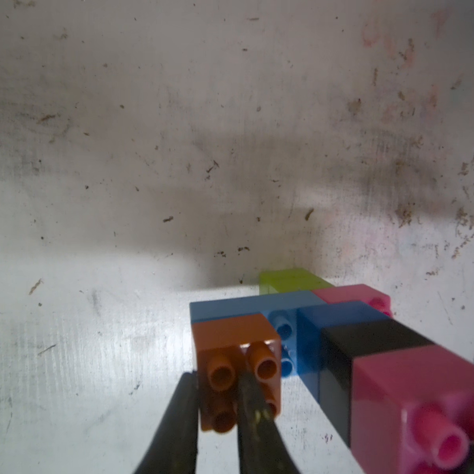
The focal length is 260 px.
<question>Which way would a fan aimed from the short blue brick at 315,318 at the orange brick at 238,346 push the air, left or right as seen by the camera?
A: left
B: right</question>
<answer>A: left</answer>
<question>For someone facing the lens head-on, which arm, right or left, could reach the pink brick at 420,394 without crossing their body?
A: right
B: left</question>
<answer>B: left</answer>
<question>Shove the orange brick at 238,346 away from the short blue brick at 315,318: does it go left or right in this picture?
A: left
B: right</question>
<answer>A: left</answer>
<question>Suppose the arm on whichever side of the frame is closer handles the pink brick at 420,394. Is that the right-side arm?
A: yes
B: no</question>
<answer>A: yes</answer>
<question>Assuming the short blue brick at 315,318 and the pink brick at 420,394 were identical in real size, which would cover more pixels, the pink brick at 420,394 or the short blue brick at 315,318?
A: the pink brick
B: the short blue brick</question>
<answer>A: the pink brick</answer>
